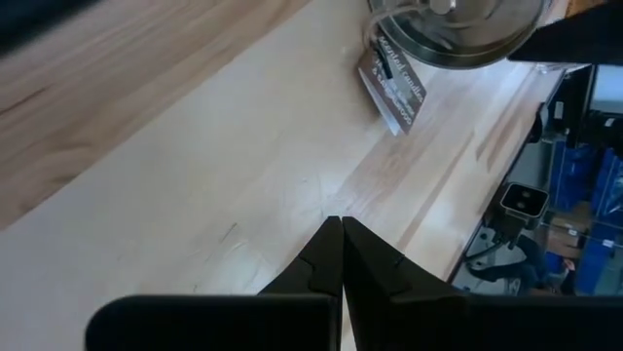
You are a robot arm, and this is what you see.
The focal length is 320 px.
Question: camera to pixel 340,101 distance pls
Answer: 6.5 inches

Question: Pixel 162,101 or pixel 50,48: which one is nearer the camera?
Answer: pixel 50,48

Question: What's the 3D distance pixel 340,101 to pixel 175,277?
Answer: 4.4 inches

Question: Pixel 298,277 is how far from the camera?
Answer: 2.5 inches

Question: Camera distance of pixel 322,84?
Answer: 6.0 inches

